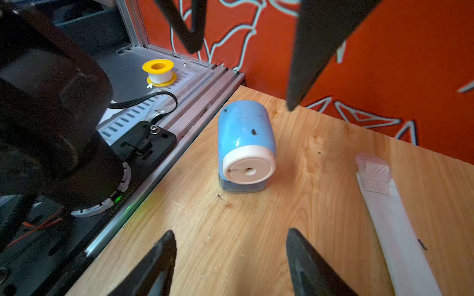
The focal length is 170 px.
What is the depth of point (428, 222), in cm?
19.4
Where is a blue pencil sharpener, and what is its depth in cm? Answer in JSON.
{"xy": [246, 138], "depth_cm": 14.5}
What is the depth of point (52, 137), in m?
0.105
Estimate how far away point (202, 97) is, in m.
0.324
